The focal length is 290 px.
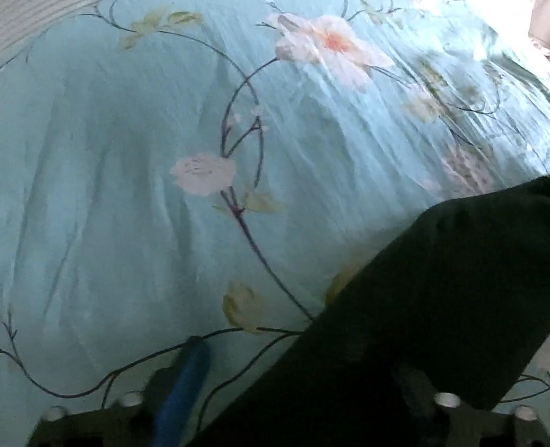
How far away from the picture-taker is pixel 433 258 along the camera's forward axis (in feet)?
0.391

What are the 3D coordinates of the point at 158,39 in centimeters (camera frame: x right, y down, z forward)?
(-10.5, -16.9, 20.9)

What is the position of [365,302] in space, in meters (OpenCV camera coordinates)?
(0.037, 0.031, 0.112)

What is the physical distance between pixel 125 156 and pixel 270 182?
0.090 m

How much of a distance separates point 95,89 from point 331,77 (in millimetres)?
191

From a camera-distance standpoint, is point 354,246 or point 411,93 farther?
point 411,93

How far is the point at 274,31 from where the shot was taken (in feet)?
0.767

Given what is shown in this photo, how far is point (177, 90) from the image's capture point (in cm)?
19.0

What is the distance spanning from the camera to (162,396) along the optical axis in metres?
0.070

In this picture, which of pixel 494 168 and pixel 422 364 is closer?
pixel 422 364

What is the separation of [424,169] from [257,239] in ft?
0.420

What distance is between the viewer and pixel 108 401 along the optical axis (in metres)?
0.104

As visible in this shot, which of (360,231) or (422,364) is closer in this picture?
(422,364)

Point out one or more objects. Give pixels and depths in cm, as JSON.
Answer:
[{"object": "light blue floral bedspread", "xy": [154, 175], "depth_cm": 15.0}]

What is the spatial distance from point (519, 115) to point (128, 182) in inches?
15.35

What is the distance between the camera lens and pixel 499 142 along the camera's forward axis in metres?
0.208

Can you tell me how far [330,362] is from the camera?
4.05 inches

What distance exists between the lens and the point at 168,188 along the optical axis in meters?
0.149
